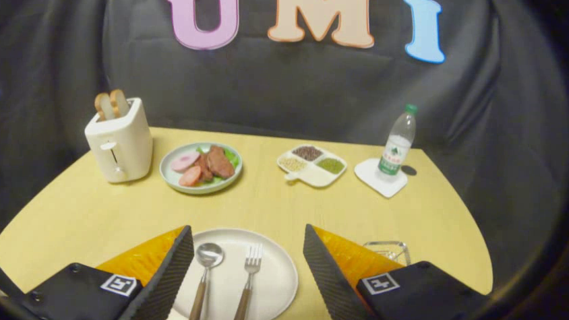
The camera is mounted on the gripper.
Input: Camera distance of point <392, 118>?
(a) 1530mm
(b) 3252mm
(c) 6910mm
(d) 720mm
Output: (d)
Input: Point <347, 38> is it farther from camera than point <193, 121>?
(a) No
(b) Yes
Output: (a)
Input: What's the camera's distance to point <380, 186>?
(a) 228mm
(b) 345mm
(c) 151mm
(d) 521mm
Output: (d)
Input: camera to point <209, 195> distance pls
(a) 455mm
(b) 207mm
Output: (a)
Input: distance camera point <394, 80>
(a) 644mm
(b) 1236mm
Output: (a)
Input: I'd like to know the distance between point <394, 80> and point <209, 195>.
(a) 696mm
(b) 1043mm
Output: (a)
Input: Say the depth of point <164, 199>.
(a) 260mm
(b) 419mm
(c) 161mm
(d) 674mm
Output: (b)
